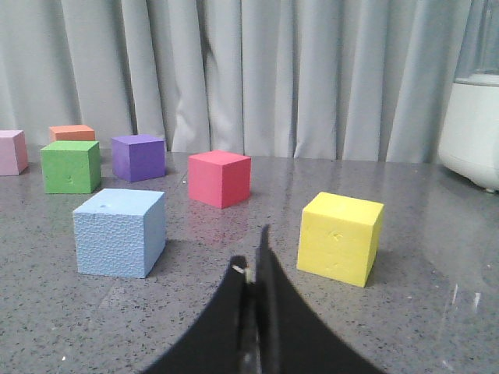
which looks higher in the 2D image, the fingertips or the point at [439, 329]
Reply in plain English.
The fingertips are higher in the 2D image.
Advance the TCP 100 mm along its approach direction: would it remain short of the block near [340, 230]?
yes
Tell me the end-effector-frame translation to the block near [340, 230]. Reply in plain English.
Move 75 mm to the right, 87 mm down and 196 mm forward.
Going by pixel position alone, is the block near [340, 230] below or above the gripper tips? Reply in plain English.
The block near [340, 230] appears above the gripper tips in the picture.
